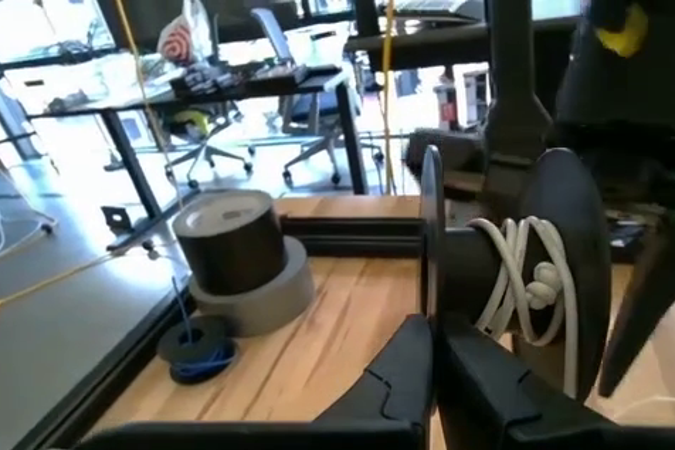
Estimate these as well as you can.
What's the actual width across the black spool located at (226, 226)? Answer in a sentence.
The span of the black spool located at (226, 226) from edge to edge is 0.099 metres.
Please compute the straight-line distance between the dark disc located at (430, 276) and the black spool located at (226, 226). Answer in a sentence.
The distance of the dark disc located at (430, 276) from the black spool located at (226, 226) is about 0.382 metres.
